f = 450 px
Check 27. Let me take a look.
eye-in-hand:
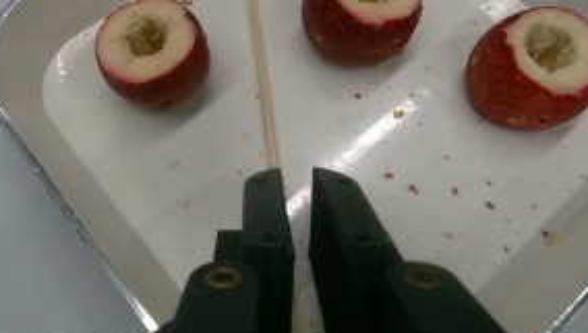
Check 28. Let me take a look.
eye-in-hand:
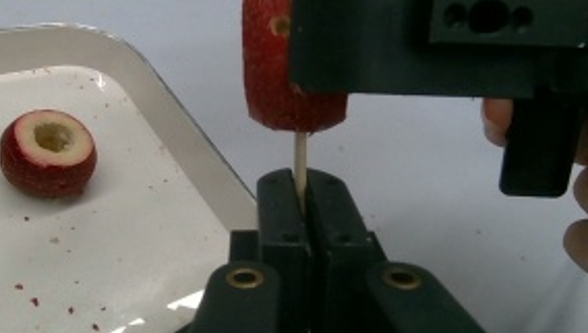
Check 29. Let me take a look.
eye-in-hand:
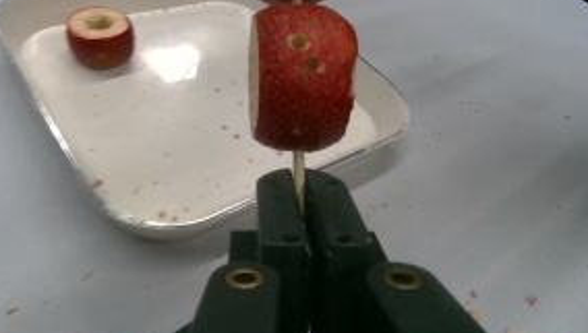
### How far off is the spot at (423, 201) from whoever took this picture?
202 mm

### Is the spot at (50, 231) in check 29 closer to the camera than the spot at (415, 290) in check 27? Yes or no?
no

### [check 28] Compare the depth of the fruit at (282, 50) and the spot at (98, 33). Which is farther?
the spot at (98, 33)

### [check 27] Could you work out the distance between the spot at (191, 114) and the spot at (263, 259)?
64 mm

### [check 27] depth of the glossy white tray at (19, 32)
120 mm

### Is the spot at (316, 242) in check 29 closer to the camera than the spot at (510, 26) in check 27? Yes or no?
yes

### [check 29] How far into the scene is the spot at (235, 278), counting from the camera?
71 mm

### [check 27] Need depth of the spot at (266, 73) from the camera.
132 mm

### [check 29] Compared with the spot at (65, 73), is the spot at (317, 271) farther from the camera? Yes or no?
no

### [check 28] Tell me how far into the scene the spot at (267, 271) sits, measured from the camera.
70 mm

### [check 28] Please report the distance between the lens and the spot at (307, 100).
77 mm

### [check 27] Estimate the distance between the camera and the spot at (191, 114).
125 mm

